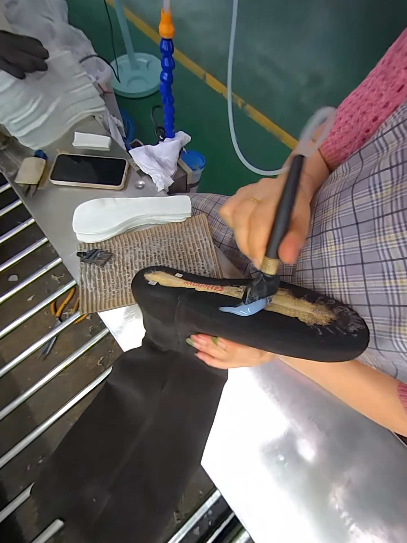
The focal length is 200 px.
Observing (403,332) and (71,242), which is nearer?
(403,332)

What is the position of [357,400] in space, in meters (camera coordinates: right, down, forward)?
(0.216, 0.180, 0.305)

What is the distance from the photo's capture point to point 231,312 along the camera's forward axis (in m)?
0.205

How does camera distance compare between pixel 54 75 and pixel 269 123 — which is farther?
pixel 269 123

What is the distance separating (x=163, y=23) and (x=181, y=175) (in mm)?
265

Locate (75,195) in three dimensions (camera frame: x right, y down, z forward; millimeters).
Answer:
(-287, -169, 432)

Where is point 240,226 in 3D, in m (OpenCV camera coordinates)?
(0.033, -0.042, 0.188)

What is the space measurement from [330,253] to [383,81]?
0.183 metres

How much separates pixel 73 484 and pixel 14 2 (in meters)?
1.831

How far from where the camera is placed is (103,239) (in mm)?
382

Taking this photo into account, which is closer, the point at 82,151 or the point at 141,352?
the point at 141,352

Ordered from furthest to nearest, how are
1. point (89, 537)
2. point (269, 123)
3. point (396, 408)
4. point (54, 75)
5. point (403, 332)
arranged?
point (269, 123), point (54, 75), point (89, 537), point (396, 408), point (403, 332)

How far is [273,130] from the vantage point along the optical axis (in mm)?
1513

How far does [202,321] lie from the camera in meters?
0.221

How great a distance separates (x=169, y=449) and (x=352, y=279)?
1.158 ft

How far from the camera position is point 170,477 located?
311 millimetres

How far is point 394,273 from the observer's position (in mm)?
205

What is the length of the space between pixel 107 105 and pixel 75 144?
82.8 cm

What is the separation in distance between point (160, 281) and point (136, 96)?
1758 millimetres

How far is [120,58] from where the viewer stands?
4.454ft

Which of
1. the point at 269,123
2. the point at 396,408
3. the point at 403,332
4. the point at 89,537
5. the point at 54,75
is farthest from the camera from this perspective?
the point at 269,123

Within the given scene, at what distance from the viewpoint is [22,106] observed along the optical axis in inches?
14.72

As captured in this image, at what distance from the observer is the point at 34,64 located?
34.1cm
